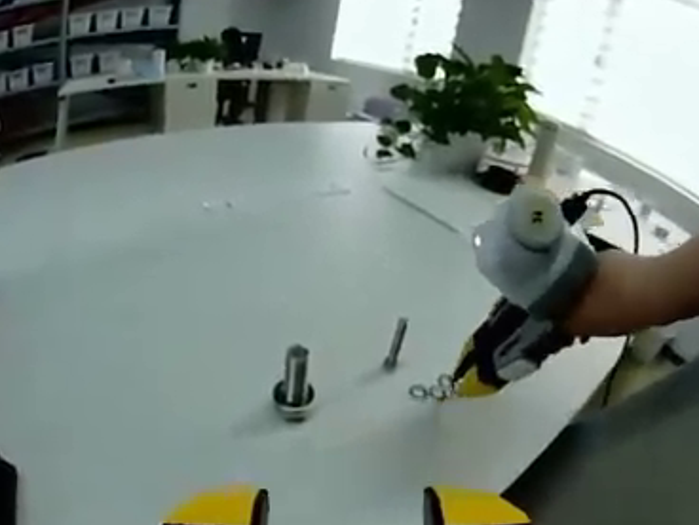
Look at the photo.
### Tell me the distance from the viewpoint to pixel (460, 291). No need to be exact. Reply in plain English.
In this image, the depth of pixel (460, 291) is roughly 54 cm.

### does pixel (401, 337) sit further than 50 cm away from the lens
No.

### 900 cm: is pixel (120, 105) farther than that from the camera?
No.

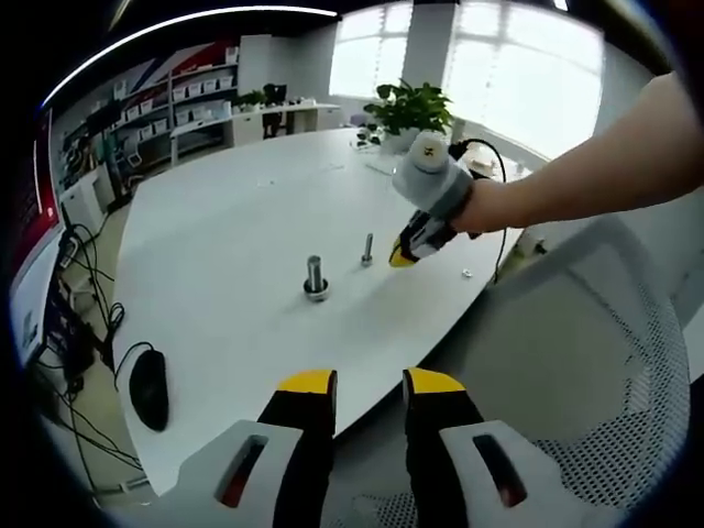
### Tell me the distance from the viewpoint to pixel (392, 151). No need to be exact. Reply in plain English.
In this image, the depth of pixel (392, 151) is roughly 95 cm.

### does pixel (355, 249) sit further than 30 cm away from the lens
Yes.

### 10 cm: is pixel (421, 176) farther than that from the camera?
Yes.

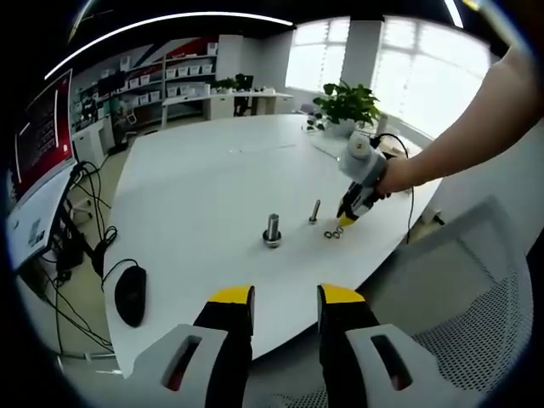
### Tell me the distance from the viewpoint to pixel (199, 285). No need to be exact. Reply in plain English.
In this image, the depth of pixel (199, 285) is roughly 26 cm.

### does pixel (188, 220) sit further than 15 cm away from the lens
Yes.

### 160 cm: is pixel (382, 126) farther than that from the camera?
No.

